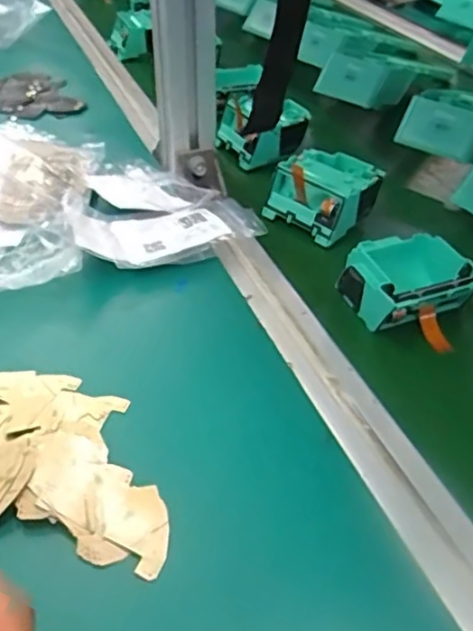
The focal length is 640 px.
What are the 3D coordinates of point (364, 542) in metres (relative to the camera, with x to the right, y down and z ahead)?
(0.062, 0.110, 0.313)

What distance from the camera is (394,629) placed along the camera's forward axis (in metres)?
0.285

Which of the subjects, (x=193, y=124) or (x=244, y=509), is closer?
(x=244, y=509)

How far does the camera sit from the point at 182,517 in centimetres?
32.5

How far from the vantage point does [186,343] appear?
415 mm

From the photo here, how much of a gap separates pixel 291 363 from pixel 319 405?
0.036m

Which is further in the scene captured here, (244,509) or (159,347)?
(159,347)

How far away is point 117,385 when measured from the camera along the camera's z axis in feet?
1.271

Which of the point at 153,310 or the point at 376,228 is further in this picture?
the point at 376,228

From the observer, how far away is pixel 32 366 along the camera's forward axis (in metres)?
0.401

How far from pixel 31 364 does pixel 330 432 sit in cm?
19.2

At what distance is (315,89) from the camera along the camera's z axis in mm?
695

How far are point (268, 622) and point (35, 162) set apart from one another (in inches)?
15.75

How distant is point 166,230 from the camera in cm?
49.6

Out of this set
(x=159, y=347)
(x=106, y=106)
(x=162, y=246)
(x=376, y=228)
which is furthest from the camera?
(x=106, y=106)

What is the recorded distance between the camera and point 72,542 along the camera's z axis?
30.7 centimetres

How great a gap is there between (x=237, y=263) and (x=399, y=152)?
0.227 metres

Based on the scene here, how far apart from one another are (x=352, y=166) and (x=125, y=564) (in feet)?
1.187

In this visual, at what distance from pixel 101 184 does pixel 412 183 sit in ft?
0.941

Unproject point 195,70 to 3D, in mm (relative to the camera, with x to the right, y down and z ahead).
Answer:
(-33, -196, 505)

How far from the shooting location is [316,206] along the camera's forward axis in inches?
20.02

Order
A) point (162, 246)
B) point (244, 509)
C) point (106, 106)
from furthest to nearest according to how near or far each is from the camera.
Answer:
point (106, 106) → point (162, 246) → point (244, 509)

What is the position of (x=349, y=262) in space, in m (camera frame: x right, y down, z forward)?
(0.080, -0.038, 0.449)
